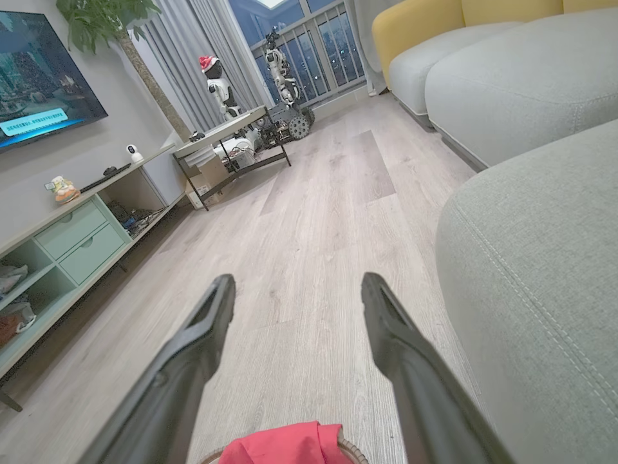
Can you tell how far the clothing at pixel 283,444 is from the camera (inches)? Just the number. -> 17.5
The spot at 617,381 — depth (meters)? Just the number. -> 0.203
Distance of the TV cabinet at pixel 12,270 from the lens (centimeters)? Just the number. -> 131.8
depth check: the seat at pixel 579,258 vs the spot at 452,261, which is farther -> spot at 452,261
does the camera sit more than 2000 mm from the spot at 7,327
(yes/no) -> no
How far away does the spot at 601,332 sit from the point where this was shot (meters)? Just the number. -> 0.227
